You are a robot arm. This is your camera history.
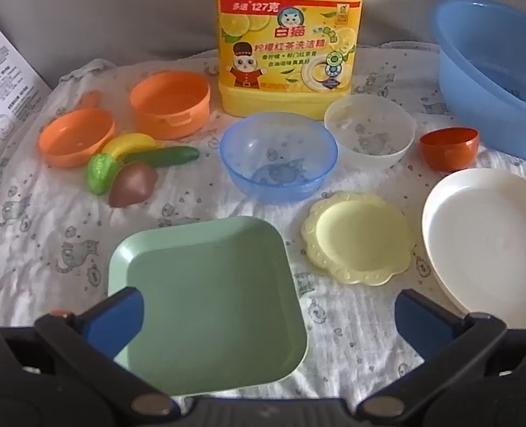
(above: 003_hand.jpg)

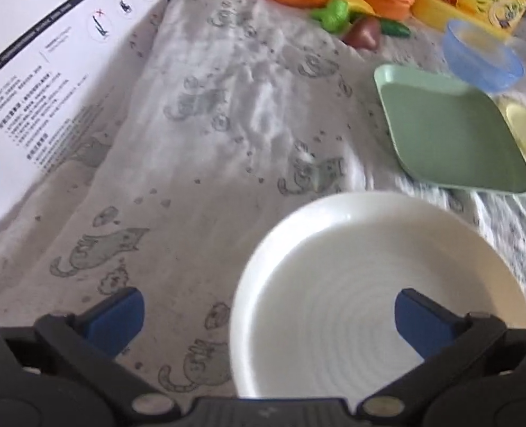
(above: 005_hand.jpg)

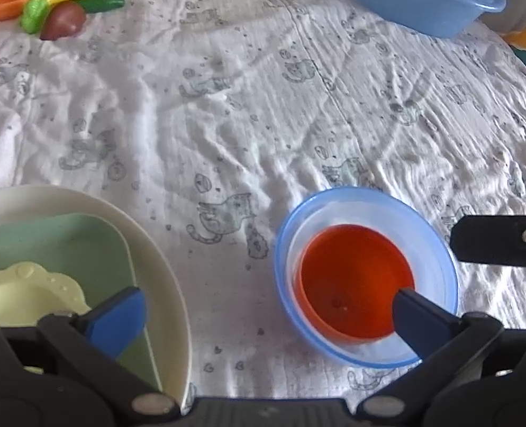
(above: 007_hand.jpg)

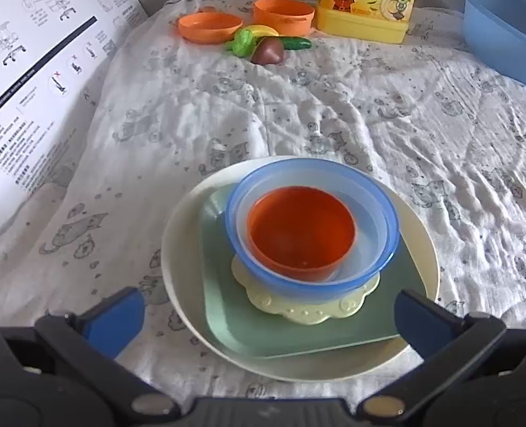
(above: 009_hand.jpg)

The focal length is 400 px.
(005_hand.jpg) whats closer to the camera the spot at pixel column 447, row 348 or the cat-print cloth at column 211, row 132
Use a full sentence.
Of the spot at pixel column 447, row 348 and the cat-print cloth at column 211, row 132, the shallower in depth is the spot at pixel column 447, row 348.
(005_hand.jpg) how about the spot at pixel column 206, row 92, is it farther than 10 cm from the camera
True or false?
true
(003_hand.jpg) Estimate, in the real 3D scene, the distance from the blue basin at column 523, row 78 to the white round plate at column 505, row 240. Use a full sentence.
The segment joining the blue basin at column 523, row 78 and the white round plate at column 505, row 240 has a length of 32.8 cm.
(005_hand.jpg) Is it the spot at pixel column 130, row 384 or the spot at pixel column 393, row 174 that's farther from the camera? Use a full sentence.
Between the spot at pixel column 130, row 384 and the spot at pixel column 393, row 174, the more distant from the lens is the spot at pixel column 393, row 174.
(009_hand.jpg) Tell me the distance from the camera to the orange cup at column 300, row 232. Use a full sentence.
The camera is separated from the orange cup at column 300, row 232 by 24.6 cm.
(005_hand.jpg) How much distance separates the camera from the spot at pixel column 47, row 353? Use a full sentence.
The z-distance from the camera to the spot at pixel column 47, row 353 is 8.0 cm.
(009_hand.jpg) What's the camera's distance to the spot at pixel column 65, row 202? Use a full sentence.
The camera is separated from the spot at pixel column 65, row 202 by 30.8 cm.
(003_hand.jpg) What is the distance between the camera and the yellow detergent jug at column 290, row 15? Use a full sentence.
Measured from the camera, the yellow detergent jug at column 290, row 15 is 34.3 cm away.
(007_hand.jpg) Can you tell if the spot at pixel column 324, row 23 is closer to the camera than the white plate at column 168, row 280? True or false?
false
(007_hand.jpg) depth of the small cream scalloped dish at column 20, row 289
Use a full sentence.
The distance between the camera and the small cream scalloped dish at column 20, row 289 comes out to 17.9 cm.
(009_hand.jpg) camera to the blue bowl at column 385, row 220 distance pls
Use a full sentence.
From the lens, the blue bowl at column 385, row 220 is about 23.6 cm away.
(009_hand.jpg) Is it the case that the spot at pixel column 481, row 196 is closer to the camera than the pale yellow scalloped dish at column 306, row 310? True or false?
false
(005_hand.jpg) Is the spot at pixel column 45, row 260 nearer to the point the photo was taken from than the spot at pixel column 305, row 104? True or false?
true
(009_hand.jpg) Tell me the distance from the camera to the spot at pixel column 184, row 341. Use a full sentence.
The range from the camera to the spot at pixel column 184, row 341 is 22.4 cm.
